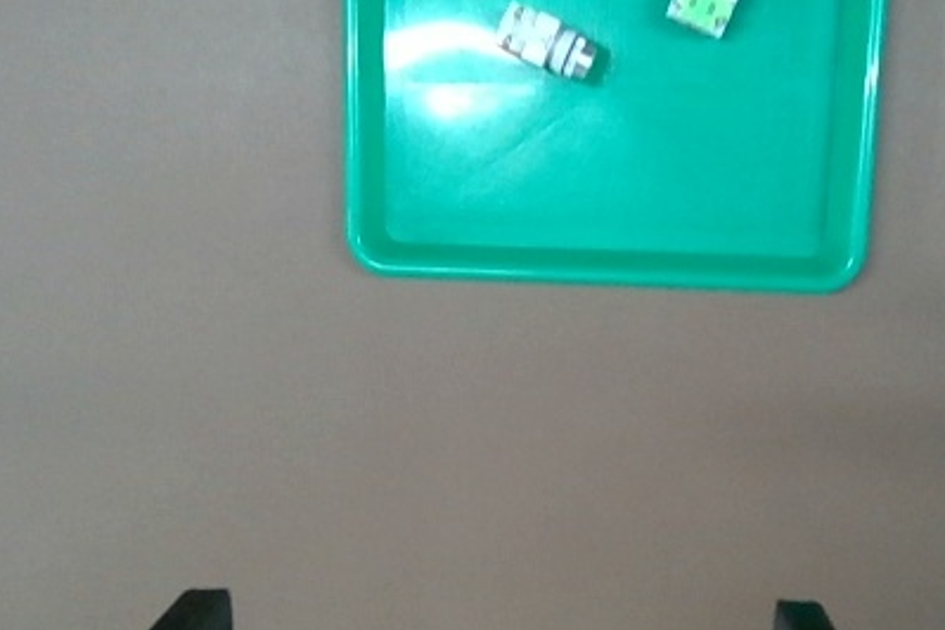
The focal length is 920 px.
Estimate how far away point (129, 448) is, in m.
0.675
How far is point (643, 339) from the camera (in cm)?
62.9
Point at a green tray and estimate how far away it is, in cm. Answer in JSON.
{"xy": [709, 164], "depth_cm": 60.5}
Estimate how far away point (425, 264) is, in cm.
61.6
